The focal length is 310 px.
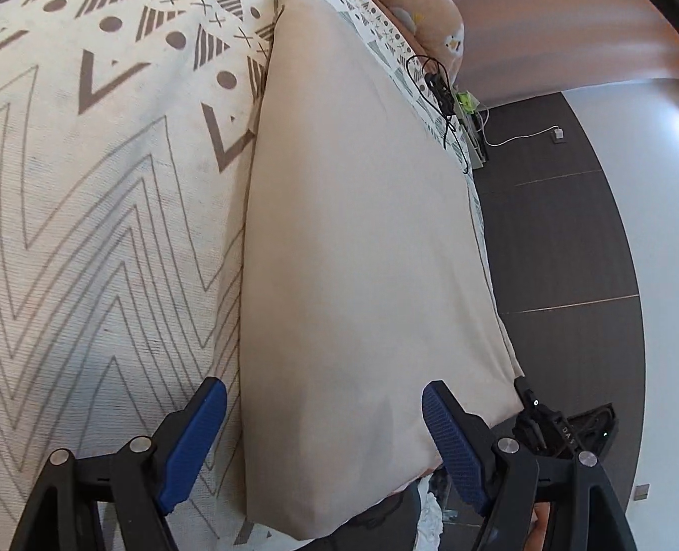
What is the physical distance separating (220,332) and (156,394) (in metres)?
0.040

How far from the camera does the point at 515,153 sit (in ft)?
4.941

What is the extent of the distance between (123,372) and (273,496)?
80 millimetres

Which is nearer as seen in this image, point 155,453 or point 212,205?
point 155,453

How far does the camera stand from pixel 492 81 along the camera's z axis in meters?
1.406

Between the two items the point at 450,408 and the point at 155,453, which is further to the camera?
the point at 450,408

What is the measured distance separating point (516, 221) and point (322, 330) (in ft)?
5.507

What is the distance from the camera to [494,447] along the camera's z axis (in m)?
0.067

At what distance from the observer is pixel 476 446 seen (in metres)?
0.070

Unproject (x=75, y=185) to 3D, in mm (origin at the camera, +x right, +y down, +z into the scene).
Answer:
(-91, -34, 74)

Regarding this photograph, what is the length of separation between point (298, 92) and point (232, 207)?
0.080 m

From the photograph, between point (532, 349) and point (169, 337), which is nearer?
point (169, 337)

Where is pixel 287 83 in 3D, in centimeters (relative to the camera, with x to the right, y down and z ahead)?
(-3.0, -11.7, 15.9)

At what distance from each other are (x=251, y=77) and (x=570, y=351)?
1.602m

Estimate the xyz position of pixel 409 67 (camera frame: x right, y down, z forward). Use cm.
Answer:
(16.0, -45.9, 55.2)

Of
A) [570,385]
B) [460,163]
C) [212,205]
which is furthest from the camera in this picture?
[570,385]

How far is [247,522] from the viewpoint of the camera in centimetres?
11.4

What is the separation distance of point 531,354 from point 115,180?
1.622 m

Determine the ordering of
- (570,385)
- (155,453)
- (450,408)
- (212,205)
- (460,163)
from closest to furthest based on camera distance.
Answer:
(155,453) → (450,408) → (212,205) → (460,163) → (570,385)

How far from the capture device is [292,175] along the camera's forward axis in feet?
0.465

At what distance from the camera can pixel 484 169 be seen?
1.607 meters

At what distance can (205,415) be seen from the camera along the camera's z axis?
84 mm

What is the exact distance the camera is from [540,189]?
1.394 meters
